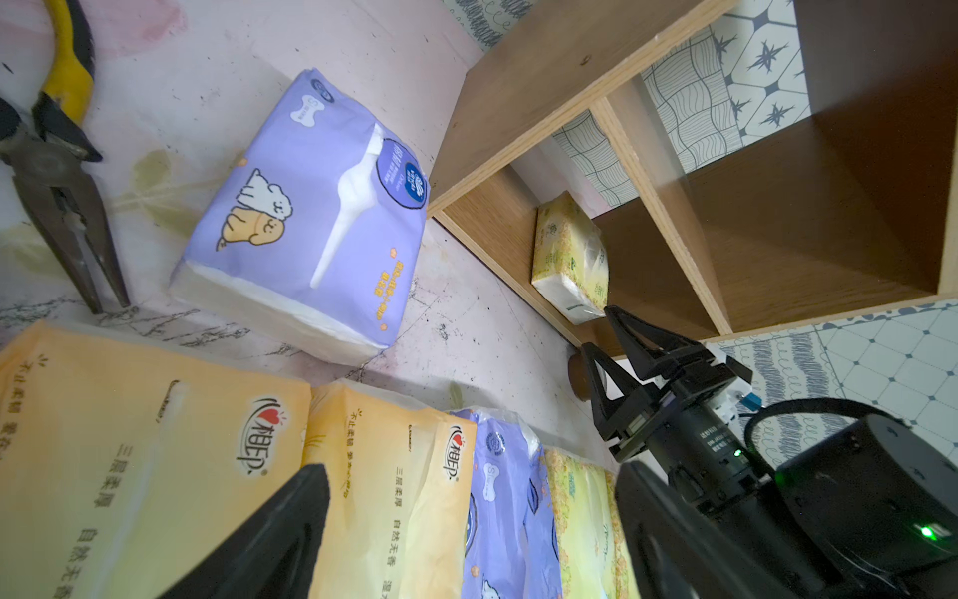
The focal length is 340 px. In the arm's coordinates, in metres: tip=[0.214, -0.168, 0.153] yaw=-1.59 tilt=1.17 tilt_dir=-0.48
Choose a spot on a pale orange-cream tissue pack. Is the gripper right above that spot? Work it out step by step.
Pale orange-cream tissue pack: pixel (151, 440)
Spot straight below the gripper: (287, 486)
Gap right in the picture ≈ -0.065 m
Gap up in the picture ≈ 0.013 m
Picture right, in the arm's axes = (cos(yaw), sin(yaw)) = (cos(-1.59), sin(-1.59)) = (-0.019, -1.000)
Picture up, in the arm's axes = (-sin(yaw), cos(yaw)) = (1.000, -0.019)
Move = gap right × picture right + gap up × picture up = -0.065 × (-0.019, -1.000) + 0.013 × (1.000, -0.019) = (0.014, 0.065) m
New position = tip + move = (0.214, -0.168) + (0.014, 0.065) = (0.228, -0.103) m
Distance to move = √(0.014² + 0.065²) = 0.066 m
Lined up (within 0.02 m)? 0.066 ≥ 0.02, so no
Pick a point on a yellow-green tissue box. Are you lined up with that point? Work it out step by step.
Yellow-green tissue box: pixel (570, 265)
Spot straight below the gripper: (287, 486)
Gap right in the picture ≈ 0.216 m
Gap up in the picture ≈ 0.197 m
Picture right, in the arm's axes = (cos(yaw), sin(yaw)) = (cos(-1.59), sin(-1.59)) = (-0.019, -1.000)
Picture up, in the arm's axes = (-sin(yaw), cos(yaw)) = (1.000, -0.019)
Move = gap right × picture right + gap up × picture up = 0.216 × (-0.019, -1.000) + 0.197 × (1.000, -0.019) = (0.193, -0.220) m
New position = tip + move = (0.214, -0.168) + (0.193, -0.220) = (0.407, -0.388) m
Distance to move = √(0.193² + (-0.220)²) = 0.293 m
Lined up (within 0.02 m)? 0.293 ≥ 0.02, so no
